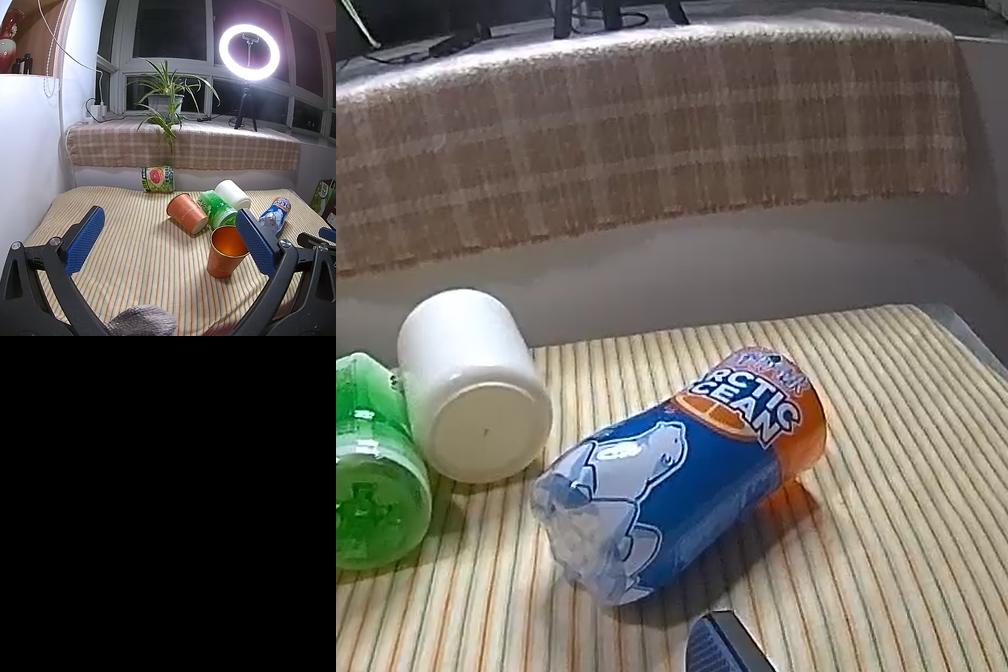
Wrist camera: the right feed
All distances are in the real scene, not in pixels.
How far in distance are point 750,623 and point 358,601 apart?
169 millimetres

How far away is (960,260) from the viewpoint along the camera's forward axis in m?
0.548

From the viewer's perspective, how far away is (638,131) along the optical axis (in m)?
0.453

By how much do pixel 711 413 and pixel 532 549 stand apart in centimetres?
10.1

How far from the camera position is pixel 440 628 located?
0.812 ft

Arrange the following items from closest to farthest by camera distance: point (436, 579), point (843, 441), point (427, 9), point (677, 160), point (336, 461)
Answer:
1. point (336, 461)
2. point (436, 579)
3. point (843, 441)
4. point (677, 160)
5. point (427, 9)

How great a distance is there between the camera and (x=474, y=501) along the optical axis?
0.322 meters

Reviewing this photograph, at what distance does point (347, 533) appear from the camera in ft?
0.858

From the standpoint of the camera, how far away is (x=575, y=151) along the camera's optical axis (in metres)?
0.451

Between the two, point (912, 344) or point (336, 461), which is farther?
point (912, 344)

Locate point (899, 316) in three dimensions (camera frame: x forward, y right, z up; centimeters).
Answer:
(47.5, 16.7, 1.8)

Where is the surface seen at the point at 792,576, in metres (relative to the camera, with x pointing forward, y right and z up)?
(0.272, 0.055, -0.097)

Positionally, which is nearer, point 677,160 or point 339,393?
point 339,393

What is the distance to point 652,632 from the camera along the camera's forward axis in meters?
0.248

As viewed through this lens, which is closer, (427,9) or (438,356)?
(438,356)

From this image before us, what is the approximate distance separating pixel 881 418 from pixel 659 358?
14.8 centimetres

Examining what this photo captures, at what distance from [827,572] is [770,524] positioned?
0.038 metres

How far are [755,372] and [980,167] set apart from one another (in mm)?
344

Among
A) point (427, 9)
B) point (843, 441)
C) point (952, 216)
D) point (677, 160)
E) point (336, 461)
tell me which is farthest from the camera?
point (427, 9)

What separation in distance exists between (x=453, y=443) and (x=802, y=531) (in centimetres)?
16.8

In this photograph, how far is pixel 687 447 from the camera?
25.8 cm

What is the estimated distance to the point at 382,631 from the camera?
24.4cm

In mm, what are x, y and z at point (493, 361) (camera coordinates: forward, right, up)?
(312, -84, -11)
